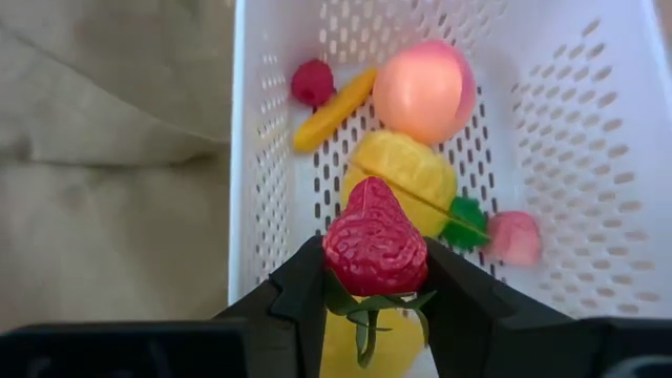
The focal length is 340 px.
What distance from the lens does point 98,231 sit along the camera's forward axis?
193 mm

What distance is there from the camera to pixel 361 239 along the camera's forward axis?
0.09 meters

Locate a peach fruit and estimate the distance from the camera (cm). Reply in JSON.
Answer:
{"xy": [425, 93], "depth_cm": 16.1}

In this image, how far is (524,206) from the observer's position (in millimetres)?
197

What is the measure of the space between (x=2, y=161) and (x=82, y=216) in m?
0.05

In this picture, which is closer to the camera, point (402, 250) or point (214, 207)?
point (402, 250)

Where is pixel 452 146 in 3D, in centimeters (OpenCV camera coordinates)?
(6.7, -2.7, 20.2)

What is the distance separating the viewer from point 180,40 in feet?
0.77

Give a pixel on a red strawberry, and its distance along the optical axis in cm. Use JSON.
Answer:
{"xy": [374, 250], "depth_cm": 8.6}

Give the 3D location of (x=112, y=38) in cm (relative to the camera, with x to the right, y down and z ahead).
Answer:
(-14.7, -10.0, 21.9)

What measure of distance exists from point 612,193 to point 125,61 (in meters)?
0.27

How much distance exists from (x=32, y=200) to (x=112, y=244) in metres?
0.06

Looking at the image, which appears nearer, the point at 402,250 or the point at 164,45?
the point at 402,250

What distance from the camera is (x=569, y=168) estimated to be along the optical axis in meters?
0.16

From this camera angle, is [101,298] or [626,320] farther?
[101,298]

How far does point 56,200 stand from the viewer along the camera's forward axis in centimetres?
20.2

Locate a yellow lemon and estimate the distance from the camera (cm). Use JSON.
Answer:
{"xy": [404, 184], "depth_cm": 14.7}

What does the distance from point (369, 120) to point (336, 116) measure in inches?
0.85

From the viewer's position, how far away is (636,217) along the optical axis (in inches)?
5.17

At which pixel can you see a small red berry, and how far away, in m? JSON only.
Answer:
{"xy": [312, 81], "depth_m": 0.189}

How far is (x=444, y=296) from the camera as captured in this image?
7.9cm
